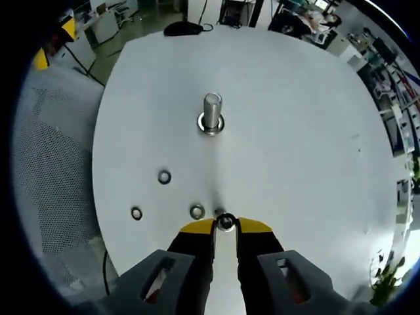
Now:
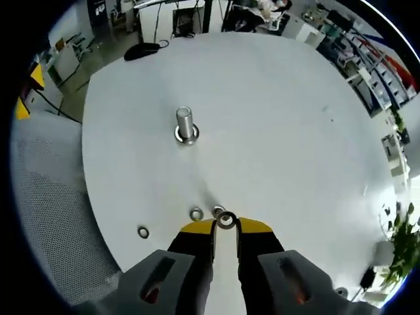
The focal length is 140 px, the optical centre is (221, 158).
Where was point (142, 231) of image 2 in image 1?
[135, 212]
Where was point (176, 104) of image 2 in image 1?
[206, 90]
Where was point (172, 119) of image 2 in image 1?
[199, 104]
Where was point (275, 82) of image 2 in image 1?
[313, 95]
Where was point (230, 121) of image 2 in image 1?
[260, 123]
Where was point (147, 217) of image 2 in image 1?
[145, 200]
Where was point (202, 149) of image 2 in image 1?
[223, 144]
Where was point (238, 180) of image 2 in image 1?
[252, 188]
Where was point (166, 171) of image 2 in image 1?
[178, 157]
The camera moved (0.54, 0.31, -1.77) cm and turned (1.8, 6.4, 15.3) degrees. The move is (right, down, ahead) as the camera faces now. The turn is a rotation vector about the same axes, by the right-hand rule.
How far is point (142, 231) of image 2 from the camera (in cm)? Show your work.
Match in image 1: (135, 212)
Lens distortion: too large to triangulate
Depth by eye ≈ 15.3 cm
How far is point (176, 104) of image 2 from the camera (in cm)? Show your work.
Match in image 1: (206, 90)
Lens distortion: too large to triangulate
Depth by eye ≈ 22.3 cm
